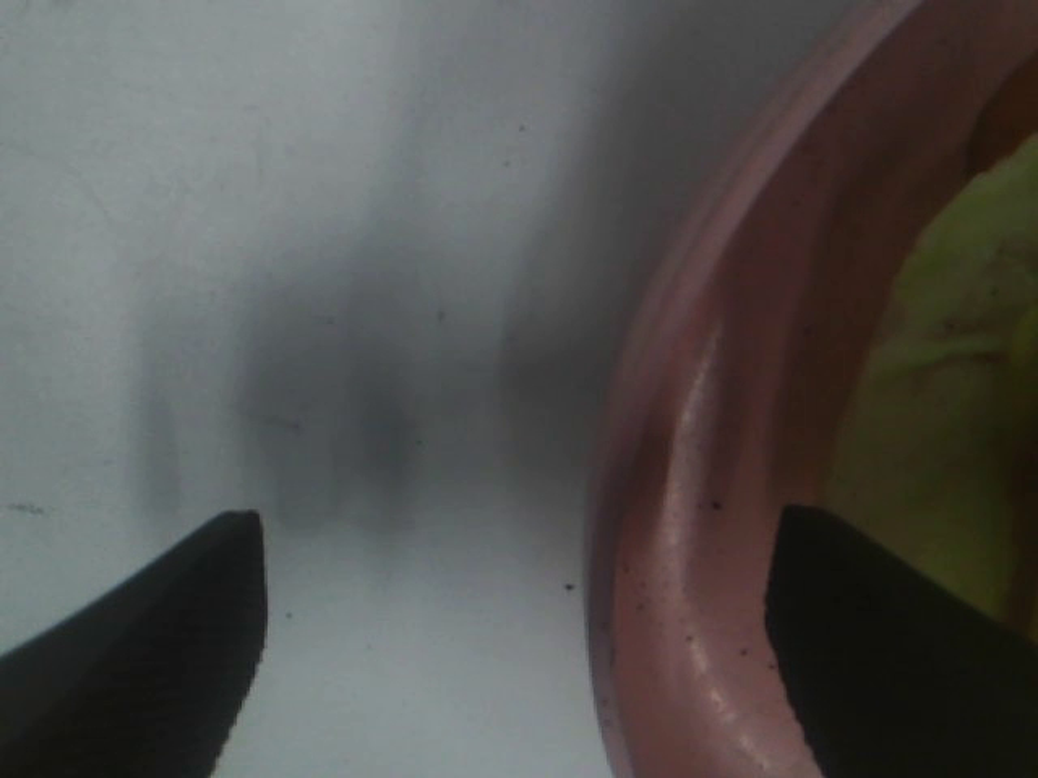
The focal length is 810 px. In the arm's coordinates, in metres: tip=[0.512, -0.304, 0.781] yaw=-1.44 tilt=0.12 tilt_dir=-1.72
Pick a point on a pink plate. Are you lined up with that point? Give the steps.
Pink plate: at (703, 485)
Where the gripper would land: (500, 480)
Offset right in the image ≈ 0.032 m
Offset up in the image ≈ 0.005 m
Image right, in the arm's axes = (cos(yaw), sin(yaw)) = (cos(-1.44), sin(-1.44)) = (0.130, -0.991)
Image up, in the arm's axes = (-sin(yaw), cos(yaw)) = (0.991, 0.130)
Move = offset right * image right + offset up * image up = 0.032 * (0.130, -0.991) + 0.005 * (0.991, 0.130) = (0.009, -0.031) m
New position = tip + move = (0.512, -0.304) + (0.009, -0.031) = (0.521, -0.335) m
Distance to move = sqrt(0.009^2 + (-0.031)^2) = 0.032 m
Lined up (within 0.02 m)? 0.032 >= 0.02, so no
